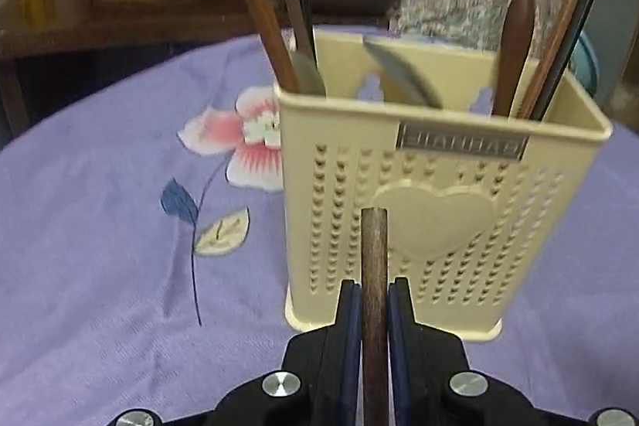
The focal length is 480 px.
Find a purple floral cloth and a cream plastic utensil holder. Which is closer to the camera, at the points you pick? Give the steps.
Purple floral cloth: pixel (110, 269), depth ≈ 27.2 cm
Cream plastic utensil holder: pixel (474, 192), depth ≈ 19.9 cm
Depths: 19.9 < 27.2
Closer: cream plastic utensil holder
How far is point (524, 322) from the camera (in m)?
0.29
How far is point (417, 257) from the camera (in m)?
0.23
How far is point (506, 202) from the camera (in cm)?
20.3
